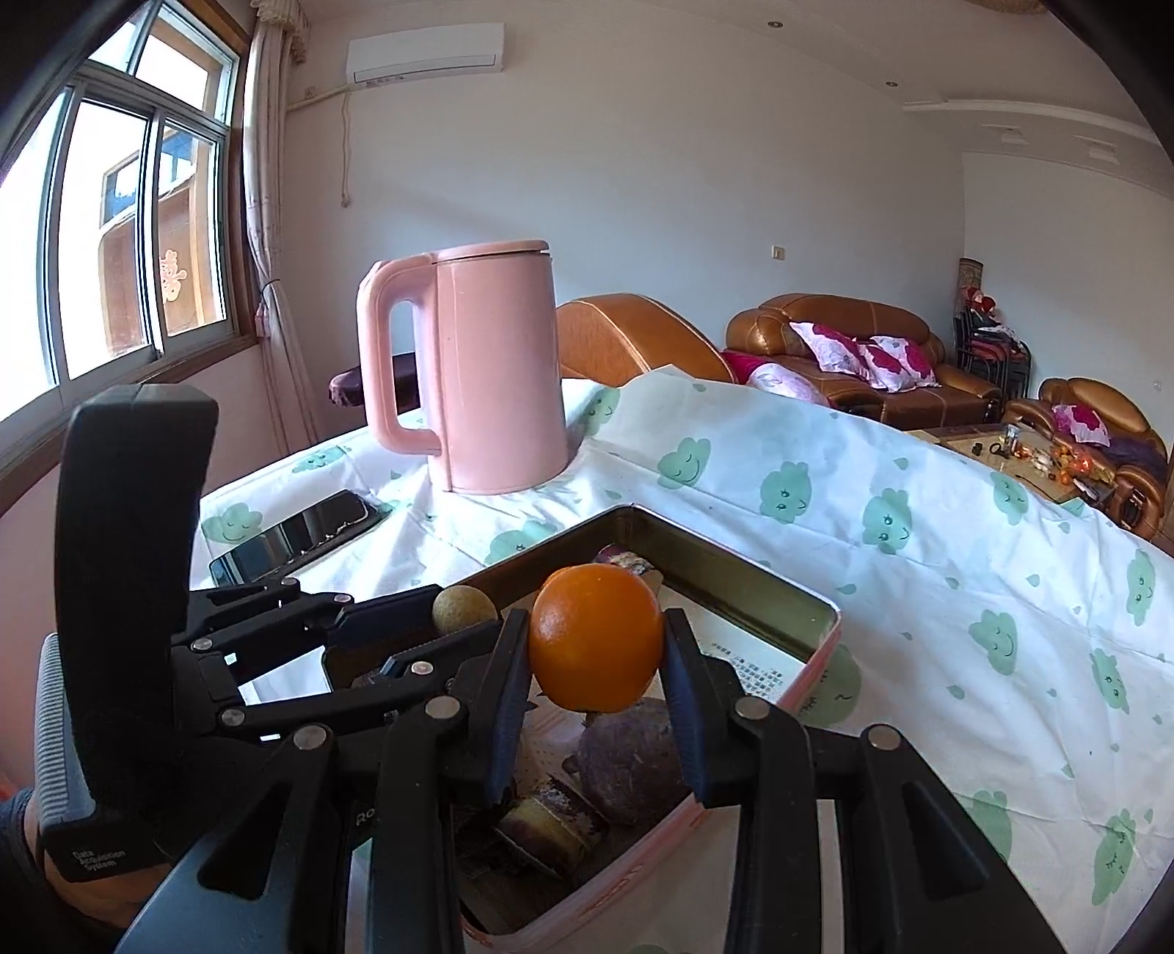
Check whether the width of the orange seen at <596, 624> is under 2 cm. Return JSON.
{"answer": false}
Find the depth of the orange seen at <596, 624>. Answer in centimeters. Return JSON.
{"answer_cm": 10}
